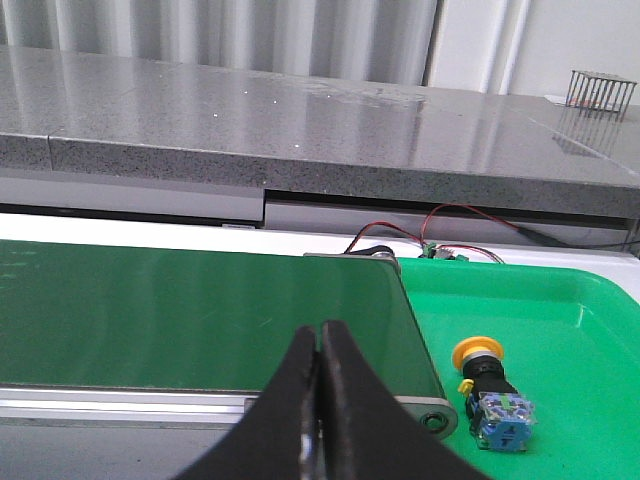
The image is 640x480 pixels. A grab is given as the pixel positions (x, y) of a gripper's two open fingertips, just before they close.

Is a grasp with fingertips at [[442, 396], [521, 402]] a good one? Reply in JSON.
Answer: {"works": true}

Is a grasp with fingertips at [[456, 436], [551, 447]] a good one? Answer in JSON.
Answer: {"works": true}

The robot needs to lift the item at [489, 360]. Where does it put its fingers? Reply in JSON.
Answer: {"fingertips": [[428, 382], [521, 387]]}

